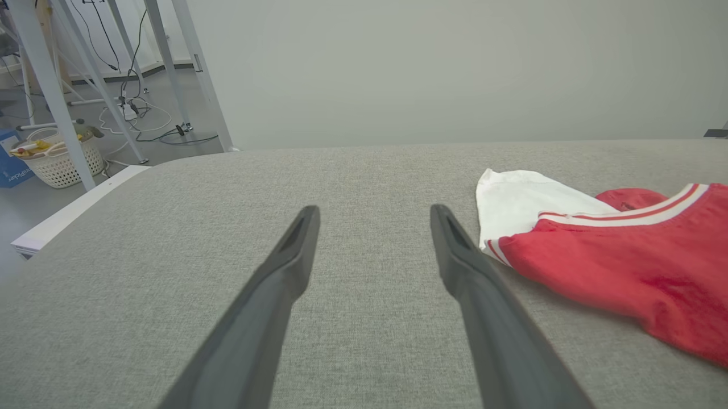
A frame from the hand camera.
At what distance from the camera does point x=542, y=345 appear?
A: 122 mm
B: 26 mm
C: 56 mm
C
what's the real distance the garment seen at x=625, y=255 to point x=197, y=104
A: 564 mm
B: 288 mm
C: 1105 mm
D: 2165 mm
D
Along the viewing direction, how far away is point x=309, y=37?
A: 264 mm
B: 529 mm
B
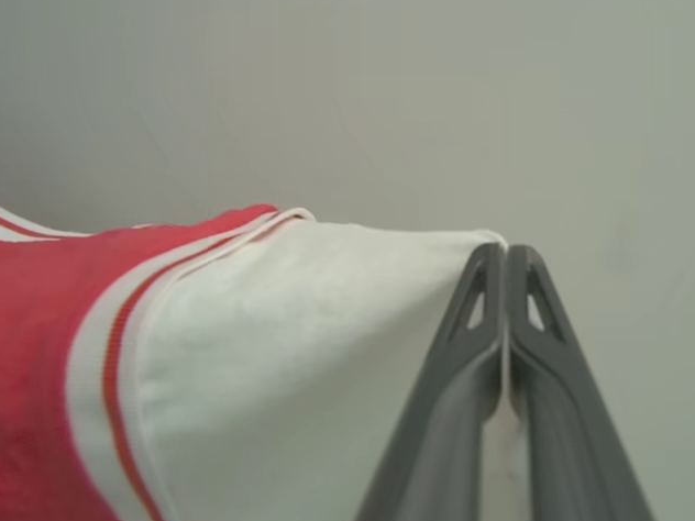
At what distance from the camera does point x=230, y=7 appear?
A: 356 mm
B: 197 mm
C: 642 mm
A
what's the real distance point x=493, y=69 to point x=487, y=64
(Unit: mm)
5 mm
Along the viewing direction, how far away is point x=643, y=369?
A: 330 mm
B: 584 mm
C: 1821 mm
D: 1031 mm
A
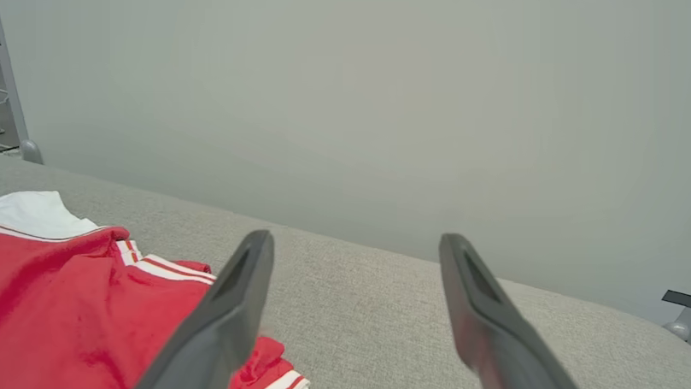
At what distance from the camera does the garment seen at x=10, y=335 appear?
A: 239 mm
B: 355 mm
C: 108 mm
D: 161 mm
A
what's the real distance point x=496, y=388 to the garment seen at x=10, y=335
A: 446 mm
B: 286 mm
B
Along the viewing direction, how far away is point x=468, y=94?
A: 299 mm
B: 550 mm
B
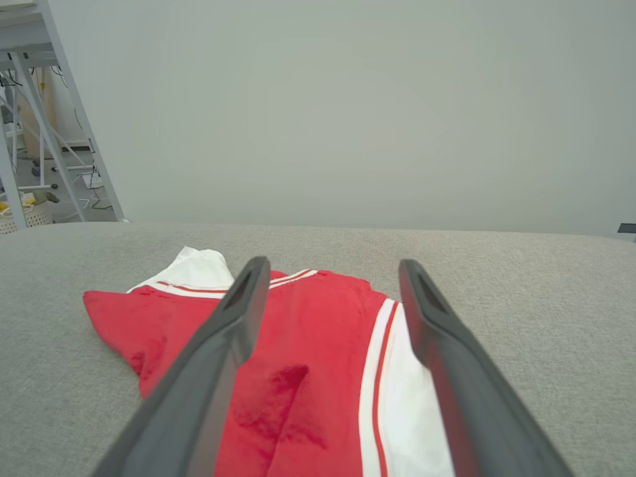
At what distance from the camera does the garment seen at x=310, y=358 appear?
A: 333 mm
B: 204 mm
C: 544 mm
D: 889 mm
B
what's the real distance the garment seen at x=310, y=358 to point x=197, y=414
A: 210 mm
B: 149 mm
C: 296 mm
B
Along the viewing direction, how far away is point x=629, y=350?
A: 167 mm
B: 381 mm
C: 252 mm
C
